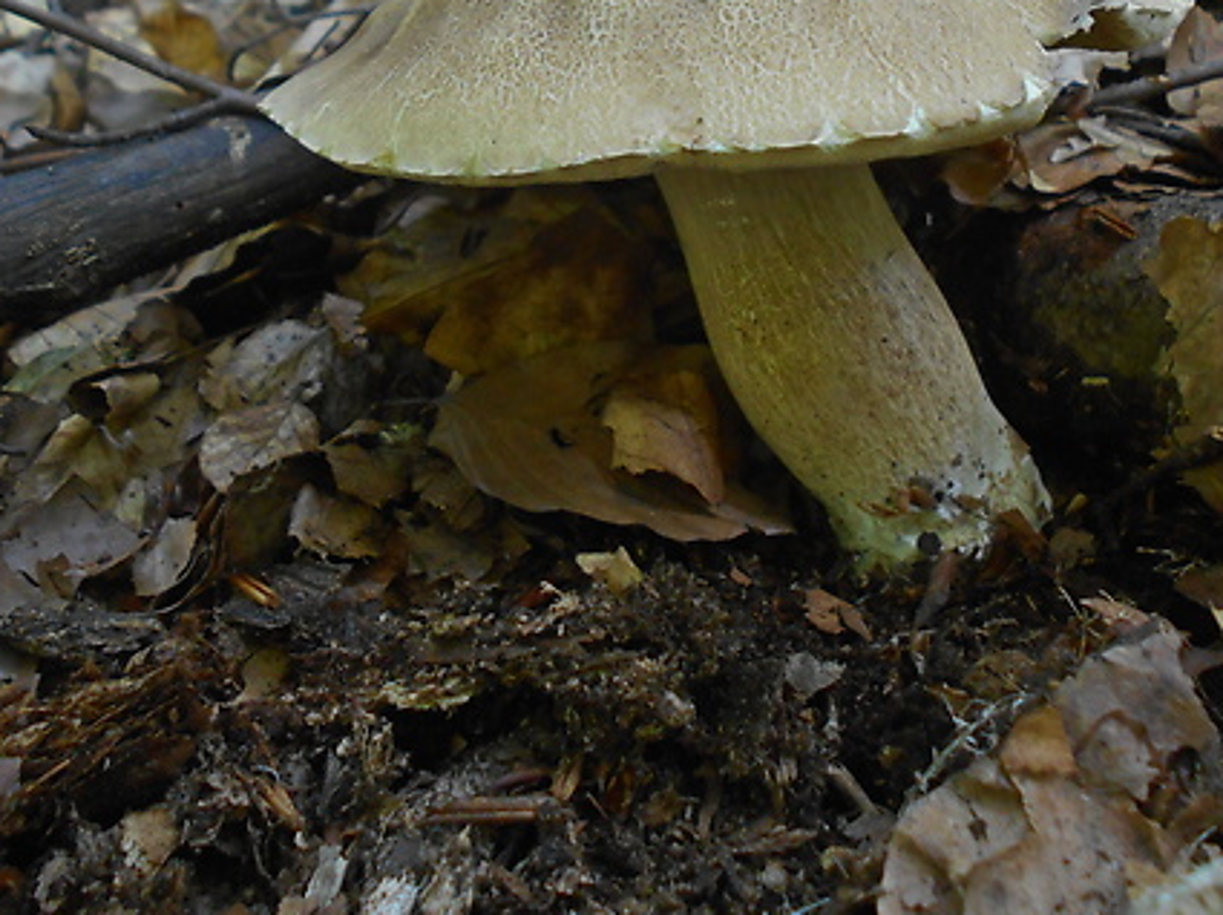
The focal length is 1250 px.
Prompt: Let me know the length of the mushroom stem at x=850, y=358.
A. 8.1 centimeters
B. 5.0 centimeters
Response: A

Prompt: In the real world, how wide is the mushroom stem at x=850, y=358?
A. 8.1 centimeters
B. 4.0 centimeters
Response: B

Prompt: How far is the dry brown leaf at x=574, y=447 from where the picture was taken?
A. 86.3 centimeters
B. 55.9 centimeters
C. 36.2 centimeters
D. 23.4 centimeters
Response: D

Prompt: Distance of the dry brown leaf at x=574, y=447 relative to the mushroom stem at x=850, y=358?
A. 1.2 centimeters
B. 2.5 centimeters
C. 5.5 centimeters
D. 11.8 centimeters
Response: C

